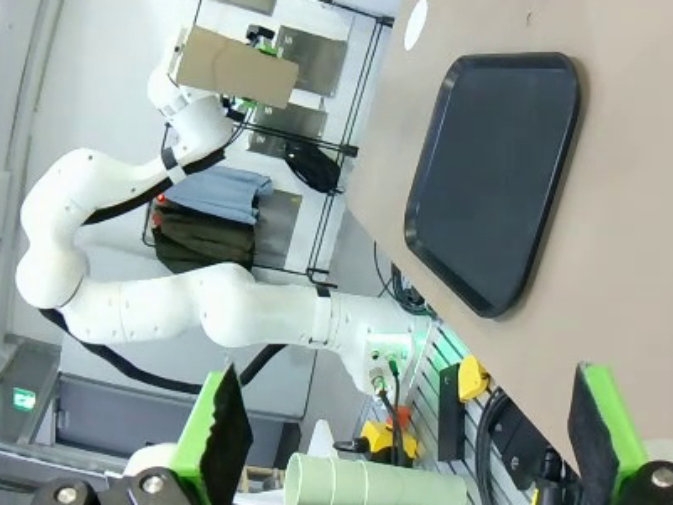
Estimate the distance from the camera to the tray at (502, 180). Roughly 0.61 m.
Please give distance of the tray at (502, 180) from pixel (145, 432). Roughly 4.97 m.
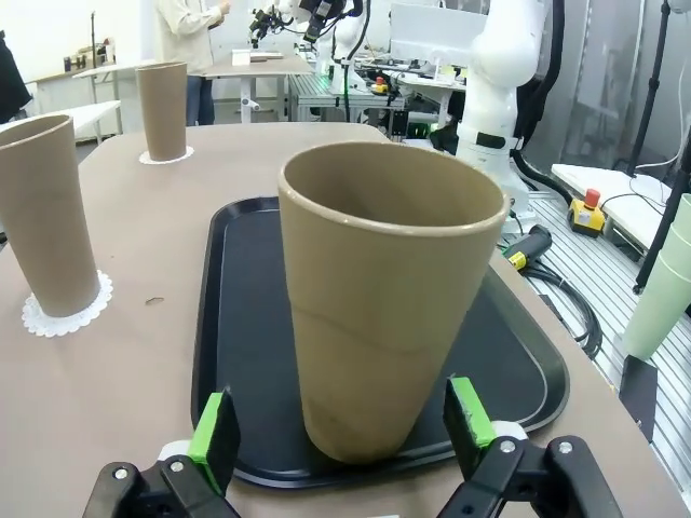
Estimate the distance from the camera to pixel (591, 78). Roughly 2.60 m.
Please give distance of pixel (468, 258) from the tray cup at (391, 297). Roughly 0.03 m.
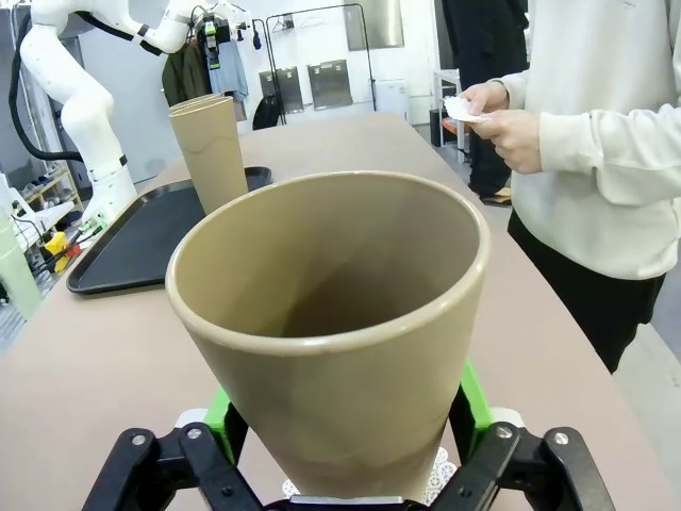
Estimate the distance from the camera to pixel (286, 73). Roughly 3.77 m.
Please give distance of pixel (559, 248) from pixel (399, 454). Roughly 0.52 m.
